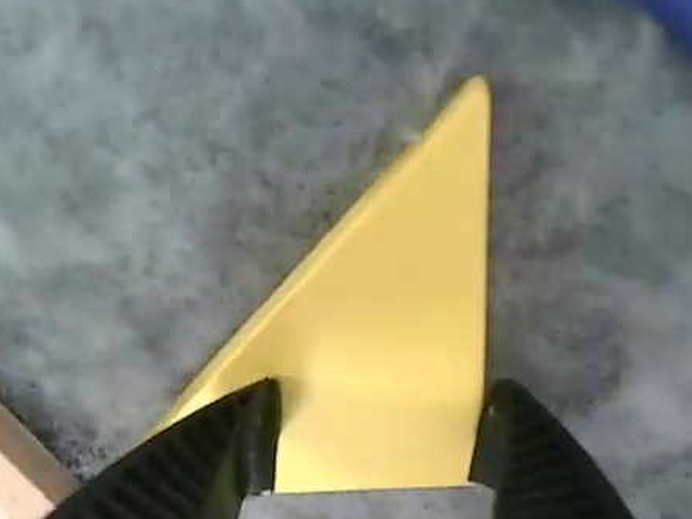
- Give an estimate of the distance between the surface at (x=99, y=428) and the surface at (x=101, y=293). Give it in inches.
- 1.1 inches
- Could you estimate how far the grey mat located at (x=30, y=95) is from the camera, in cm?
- 10.4 centimeters
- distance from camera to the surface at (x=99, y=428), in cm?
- 12.9 centimeters
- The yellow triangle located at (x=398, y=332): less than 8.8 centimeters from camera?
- no
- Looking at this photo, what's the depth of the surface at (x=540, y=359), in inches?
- 4.9 inches
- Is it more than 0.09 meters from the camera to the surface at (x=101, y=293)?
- yes
